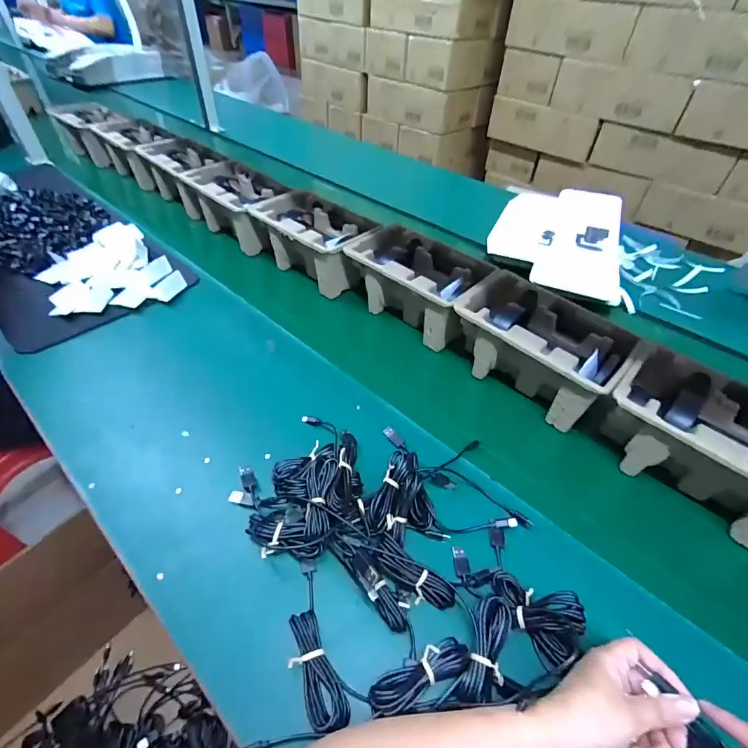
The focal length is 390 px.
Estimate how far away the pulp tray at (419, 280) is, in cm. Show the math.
Opposite edges: (343, 249), (454, 309)
Actual size ≈ 21.8 cm
Apparent size = √((454 − 343)² + (309 − 249)²) = 126 px
Distance from the camera = focal length × actual size ÷ apparent size = 390 × 21.8 ÷ 126 = 67.5 cm
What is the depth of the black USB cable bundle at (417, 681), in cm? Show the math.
Opposite edges: (371, 710), (466, 646)
Actual size ≈ 9.6 cm
Apparent size = √((466 − 371)² + (710 − 646)²) = 115 px
Distance from the camera = focal length × actual size ÷ apparent size = 390 × 9.6 ÷ 115 = 32.6 cm
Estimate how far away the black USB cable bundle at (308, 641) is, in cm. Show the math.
Opposite edges: (305, 571), (347, 725)
Actual size ≈ 14.5 cm
Apparent size = √((347 − 305)² + (725 − 571)²) = 160 px
Distance from the camera = focal length × actual size ÷ apparent size = 390 × 14.5 ÷ 160 = 35.3 cm
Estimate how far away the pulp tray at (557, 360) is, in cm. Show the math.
Opposite edges: (458, 298), (610, 393)
Actual size ≈ 26.1 cm
Apparent size = √((610 − 458)² + (393 − 298)²) = 179 px
Distance from the camera = focal length × actual size ÷ apparent size = 390 × 26.1 ÷ 179 = 56.9 cm
